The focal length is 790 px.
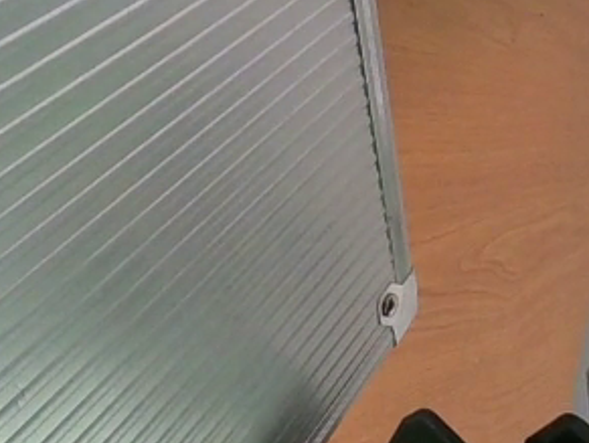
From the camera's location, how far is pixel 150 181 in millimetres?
146

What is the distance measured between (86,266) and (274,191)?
56 millimetres

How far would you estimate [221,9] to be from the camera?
0.508ft

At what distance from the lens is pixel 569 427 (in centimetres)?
17.8

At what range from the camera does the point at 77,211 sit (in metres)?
0.13

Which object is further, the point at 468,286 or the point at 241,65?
the point at 468,286

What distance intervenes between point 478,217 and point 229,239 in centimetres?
26.1

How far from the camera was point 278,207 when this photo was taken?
0.18 m

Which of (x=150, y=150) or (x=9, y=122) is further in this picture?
(x=150, y=150)

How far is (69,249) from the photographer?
0.13 m

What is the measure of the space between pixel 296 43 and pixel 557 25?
32.3 cm

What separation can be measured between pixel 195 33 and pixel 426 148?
0.20 meters

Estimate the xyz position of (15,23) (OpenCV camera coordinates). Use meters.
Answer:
(-0.041, -0.029, 0.116)

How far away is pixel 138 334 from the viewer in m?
0.15

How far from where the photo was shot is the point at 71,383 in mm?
137

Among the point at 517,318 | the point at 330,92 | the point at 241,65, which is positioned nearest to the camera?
the point at 241,65

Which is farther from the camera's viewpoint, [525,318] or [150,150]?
[525,318]

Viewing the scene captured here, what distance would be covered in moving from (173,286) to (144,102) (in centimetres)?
3.7

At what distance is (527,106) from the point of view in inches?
17.15

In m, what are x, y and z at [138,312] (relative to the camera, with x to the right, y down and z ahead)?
(-0.029, 0.017, 0.149)

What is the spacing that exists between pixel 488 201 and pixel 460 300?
5.4 centimetres

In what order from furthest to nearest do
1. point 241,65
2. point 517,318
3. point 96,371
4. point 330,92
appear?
point 517,318
point 330,92
point 241,65
point 96,371

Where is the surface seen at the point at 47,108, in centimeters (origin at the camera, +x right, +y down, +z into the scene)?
(-3.9, -1.8, 12.4)
